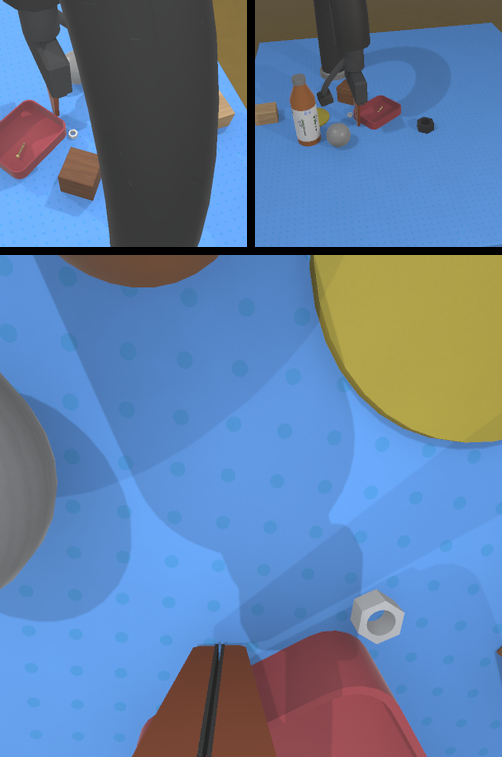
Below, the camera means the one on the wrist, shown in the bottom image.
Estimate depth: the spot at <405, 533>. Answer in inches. Maybe 3.6 in.
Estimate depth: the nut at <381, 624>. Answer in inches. Maybe 3.8 in.
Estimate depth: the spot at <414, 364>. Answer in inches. Maybe 2.9 in.
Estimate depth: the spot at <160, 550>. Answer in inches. Maybe 3.5 in.
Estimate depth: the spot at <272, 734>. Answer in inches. Maybe 4.1 in.
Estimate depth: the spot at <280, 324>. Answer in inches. Maybe 2.9 in.
